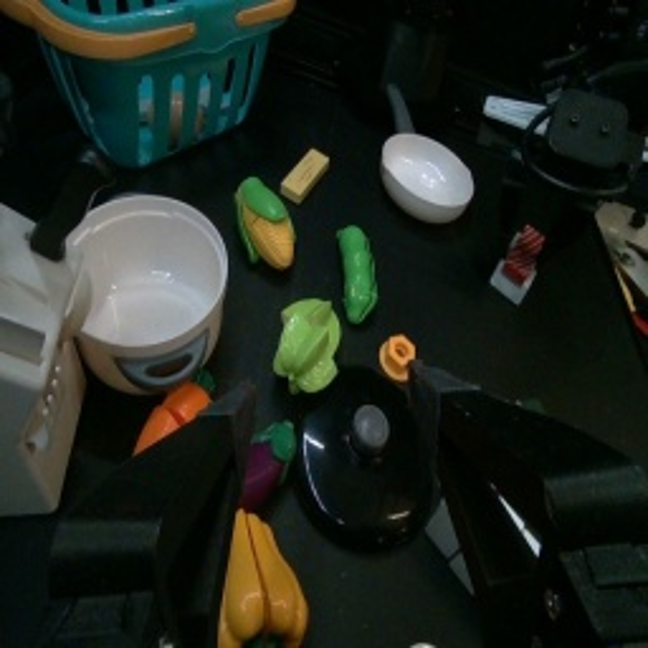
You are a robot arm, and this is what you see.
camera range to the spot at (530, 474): 64mm
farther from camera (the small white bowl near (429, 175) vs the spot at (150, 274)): the small white bowl near (429, 175)
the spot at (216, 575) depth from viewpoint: 88mm
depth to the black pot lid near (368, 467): 275mm
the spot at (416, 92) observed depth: 566mm
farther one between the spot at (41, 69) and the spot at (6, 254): the spot at (41, 69)
